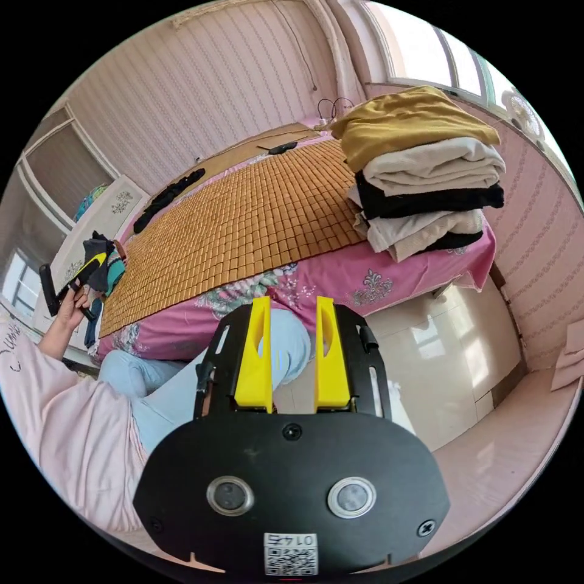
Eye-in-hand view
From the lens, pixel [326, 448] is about 4 cm away.
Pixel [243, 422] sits 5 cm from the camera.
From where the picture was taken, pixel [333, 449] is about 4 cm away.
